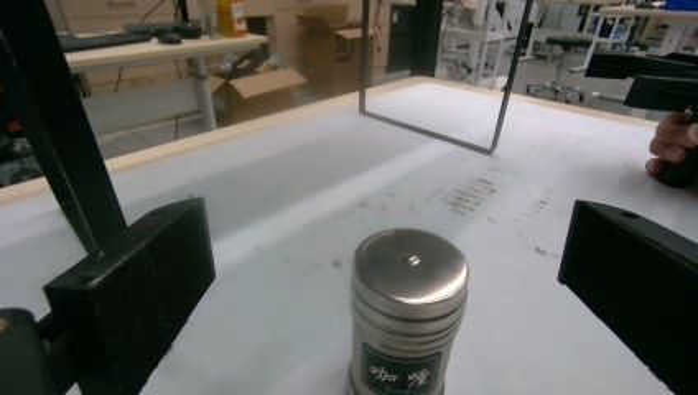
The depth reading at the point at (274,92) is 2.31 m.
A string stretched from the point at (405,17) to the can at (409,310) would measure 3.14 m.
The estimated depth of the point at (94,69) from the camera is 1.02 m.
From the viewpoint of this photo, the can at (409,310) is 0.11 m away.
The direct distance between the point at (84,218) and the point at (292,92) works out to 2.43 m.
